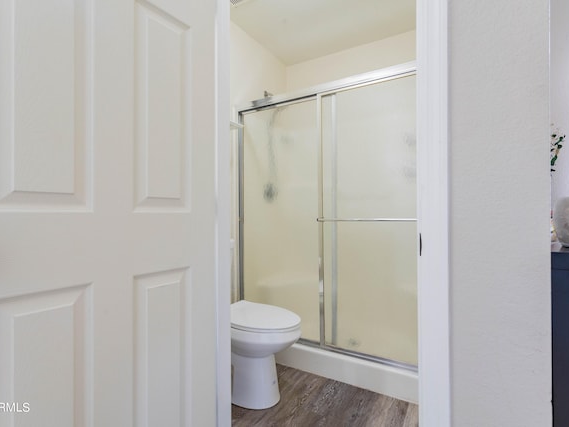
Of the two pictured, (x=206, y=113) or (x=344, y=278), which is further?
(x=344, y=278)

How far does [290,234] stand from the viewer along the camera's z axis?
7.83ft

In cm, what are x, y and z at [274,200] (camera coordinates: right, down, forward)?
(-8, -10, 243)

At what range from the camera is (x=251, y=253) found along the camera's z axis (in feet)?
8.08

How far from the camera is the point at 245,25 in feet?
7.66

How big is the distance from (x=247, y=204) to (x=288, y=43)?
142cm

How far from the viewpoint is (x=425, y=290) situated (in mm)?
867

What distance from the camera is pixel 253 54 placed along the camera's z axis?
2.53 m

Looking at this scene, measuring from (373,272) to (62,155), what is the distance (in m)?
1.92

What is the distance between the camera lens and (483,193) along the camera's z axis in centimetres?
81

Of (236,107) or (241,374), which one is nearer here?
(241,374)

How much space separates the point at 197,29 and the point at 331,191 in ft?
4.70

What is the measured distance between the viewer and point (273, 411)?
163cm

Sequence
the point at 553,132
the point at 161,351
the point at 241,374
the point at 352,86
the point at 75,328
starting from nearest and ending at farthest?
the point at 75,328
the point at 161,351
the point at 553,132
the point at 241,374
the point at 352,86

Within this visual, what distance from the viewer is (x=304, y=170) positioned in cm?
232

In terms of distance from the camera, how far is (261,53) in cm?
263

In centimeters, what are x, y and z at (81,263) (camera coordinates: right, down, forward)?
(-47, 12, 70)

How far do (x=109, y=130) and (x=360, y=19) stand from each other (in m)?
2.21

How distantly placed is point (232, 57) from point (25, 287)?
7.00 ft

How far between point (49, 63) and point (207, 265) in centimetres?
68

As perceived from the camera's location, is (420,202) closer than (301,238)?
Yes

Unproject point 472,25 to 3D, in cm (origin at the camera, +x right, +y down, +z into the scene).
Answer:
(49, -49, 82)

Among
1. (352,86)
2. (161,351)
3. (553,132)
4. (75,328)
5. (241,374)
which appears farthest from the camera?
(352,86)
